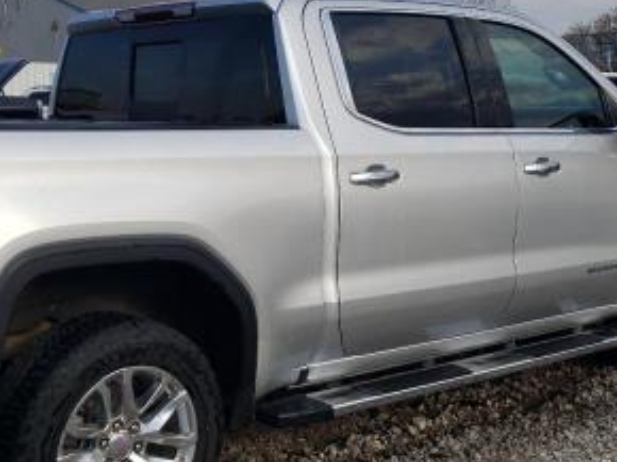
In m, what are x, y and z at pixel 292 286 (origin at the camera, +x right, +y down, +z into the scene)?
(-0.06, 0.19, 3.78)

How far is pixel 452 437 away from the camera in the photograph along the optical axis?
4.84m

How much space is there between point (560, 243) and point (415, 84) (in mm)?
1062

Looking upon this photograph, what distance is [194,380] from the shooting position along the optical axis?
3.50 metres

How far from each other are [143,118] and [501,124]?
4.94 ft

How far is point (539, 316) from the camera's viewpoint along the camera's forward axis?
4899 millimetres

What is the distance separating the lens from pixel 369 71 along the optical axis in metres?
4.19

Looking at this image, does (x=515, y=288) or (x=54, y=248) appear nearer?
(x=54, y=248)

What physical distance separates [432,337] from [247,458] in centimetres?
93

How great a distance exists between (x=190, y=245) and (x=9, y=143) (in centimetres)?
69

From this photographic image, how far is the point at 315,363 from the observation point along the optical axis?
13.1ft

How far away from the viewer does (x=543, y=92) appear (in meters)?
4.99

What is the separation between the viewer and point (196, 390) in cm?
351

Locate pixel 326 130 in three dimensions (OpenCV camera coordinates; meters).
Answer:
(0.06, -0.36, 3.91)

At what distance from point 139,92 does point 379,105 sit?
1057 mm

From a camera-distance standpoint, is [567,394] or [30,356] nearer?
[30,356]

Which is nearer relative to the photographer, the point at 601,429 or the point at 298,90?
the point at 298,90

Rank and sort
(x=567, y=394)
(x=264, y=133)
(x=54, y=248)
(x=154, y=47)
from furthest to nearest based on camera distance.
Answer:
(x=567, y=394)
(x=154, y=47)
(x=264, y=133)
(x=54, y=248)

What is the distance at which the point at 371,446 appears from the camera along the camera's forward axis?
469cm

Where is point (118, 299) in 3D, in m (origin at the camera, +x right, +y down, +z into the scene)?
(-0.64, 0.23, 3.58)

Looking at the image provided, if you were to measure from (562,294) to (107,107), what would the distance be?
86.3 inches

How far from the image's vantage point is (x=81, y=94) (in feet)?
15.9

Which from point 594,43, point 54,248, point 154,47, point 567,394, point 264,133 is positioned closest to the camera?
point 54,248
